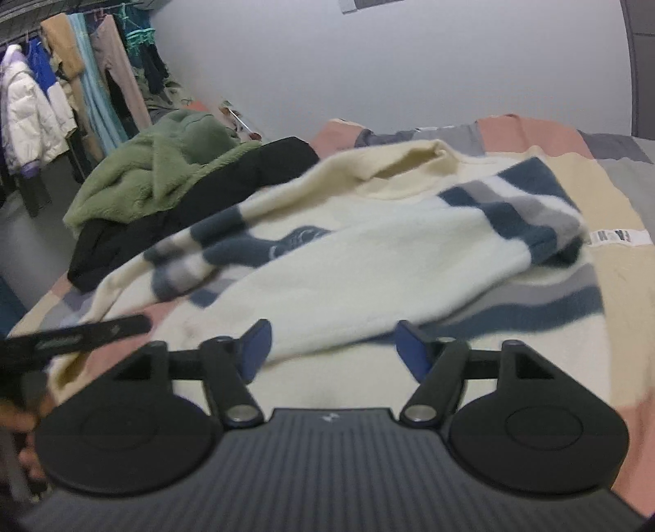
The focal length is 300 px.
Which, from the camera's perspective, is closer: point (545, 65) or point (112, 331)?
point (112, 331)

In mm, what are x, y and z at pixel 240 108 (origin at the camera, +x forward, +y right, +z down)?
(1841, -629, -996)

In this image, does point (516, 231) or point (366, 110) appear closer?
point (516, 231)

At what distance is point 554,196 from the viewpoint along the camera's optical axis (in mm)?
259

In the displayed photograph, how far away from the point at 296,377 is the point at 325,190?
31.5 cm

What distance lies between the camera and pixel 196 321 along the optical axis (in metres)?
0.281

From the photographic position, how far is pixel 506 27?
0.982 meters

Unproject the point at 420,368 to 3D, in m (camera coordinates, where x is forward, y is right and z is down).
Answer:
(0.097, 0.031, 0.040)

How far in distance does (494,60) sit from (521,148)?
45.81 inches

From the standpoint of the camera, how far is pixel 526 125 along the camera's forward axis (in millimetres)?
441

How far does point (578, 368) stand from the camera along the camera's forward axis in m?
0.131

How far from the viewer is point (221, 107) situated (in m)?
1.844

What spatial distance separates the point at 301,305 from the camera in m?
0.260

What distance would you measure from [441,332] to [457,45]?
155.2cm

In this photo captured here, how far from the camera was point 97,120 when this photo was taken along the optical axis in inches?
43.76

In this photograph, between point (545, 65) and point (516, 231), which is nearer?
point (516, 231)

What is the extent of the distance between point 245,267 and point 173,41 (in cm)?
230.9
